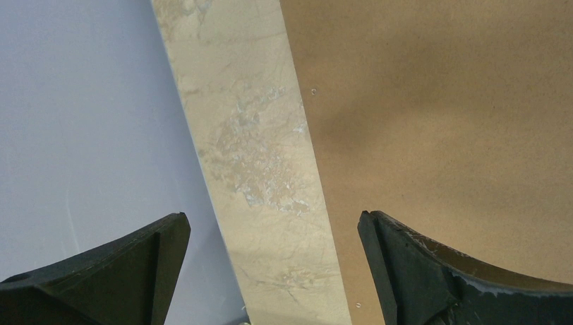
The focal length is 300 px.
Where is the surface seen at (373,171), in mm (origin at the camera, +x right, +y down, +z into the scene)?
(67, 7, 231)

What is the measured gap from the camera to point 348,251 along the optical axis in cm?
26.4

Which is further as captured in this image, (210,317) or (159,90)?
(210,317)

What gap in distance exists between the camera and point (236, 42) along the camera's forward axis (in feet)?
0.859

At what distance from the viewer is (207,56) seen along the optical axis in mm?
282

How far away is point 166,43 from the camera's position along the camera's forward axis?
0.997ft

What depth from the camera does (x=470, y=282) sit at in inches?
2.51

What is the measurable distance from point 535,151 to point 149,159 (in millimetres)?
338

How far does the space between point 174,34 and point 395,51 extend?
8.27 inches

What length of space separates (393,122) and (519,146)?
0.076m

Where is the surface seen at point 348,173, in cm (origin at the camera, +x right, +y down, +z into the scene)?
(5.0, 0.9, 24.2)

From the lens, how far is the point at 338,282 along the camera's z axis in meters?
0.280

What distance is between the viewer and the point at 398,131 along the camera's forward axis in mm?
213

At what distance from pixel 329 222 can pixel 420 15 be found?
0.170 m

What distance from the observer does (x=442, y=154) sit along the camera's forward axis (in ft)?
0.664

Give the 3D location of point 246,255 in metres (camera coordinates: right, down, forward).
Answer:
(-0.044, 0.102, 0.334)

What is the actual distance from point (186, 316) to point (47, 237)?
0.179 m

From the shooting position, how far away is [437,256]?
8.6 cm

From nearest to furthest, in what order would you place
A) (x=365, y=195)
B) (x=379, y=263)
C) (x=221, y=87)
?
(x=379, y=263) < (x=365, y=195) < (x=221, y=87)

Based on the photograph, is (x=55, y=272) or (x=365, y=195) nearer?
(x=55, y=272)

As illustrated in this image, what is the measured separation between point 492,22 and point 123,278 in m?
0.215

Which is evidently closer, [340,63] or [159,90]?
[340,63]

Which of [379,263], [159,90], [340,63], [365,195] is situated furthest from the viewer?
[159,90]
